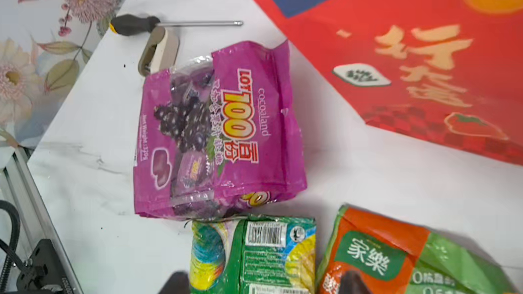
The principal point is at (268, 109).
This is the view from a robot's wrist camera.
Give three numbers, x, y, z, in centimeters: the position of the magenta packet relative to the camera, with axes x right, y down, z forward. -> (-3.5, 4.6, 27.6)
